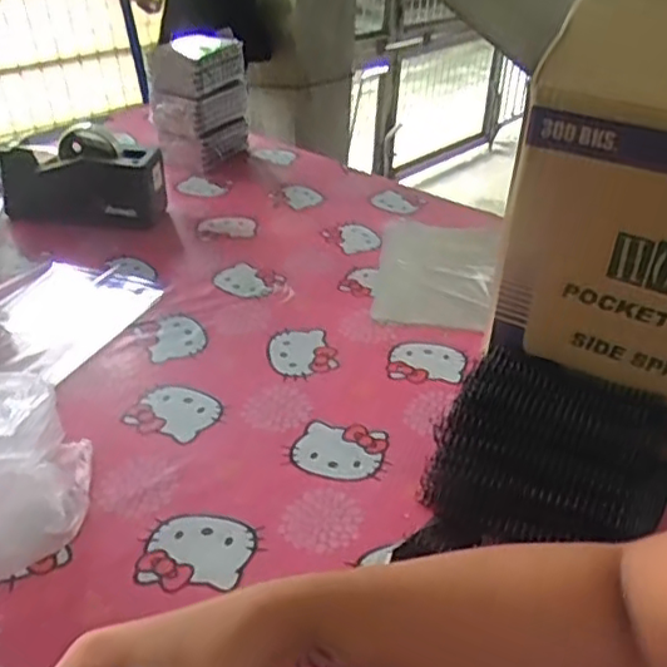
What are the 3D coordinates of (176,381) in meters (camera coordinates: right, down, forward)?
(-0.155, 0.048, 0.713)

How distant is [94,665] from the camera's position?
284 mm

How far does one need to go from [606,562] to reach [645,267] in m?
0.306

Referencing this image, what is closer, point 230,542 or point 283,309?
point 230,542

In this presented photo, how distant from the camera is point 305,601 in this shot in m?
0.322

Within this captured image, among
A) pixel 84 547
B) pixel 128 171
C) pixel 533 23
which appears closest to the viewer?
pixel 84 547

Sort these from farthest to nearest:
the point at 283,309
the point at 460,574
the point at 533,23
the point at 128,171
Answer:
the point at 128,171
the point at 283,309
the point at 533,23
the point at 460,574

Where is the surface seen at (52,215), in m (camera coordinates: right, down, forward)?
(-0.384, -0.161, 1.002)

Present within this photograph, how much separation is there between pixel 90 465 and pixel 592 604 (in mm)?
417

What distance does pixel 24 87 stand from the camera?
1.896 meters

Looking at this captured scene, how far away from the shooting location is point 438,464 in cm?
58.4

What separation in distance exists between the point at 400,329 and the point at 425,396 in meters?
0.122

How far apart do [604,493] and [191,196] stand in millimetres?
770

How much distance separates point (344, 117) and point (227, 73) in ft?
4.220

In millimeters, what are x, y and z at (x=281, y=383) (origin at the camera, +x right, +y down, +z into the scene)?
(-52, 50, 724)

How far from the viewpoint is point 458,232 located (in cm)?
101.0

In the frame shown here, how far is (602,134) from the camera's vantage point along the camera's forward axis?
54.0cm

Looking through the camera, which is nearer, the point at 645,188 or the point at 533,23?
the point at 645,188

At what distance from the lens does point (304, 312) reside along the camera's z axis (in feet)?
2.699

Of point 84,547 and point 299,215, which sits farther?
point 299,215

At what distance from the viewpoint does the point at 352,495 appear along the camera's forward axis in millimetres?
598

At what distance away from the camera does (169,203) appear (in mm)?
1056

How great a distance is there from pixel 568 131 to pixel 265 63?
1.938 metres
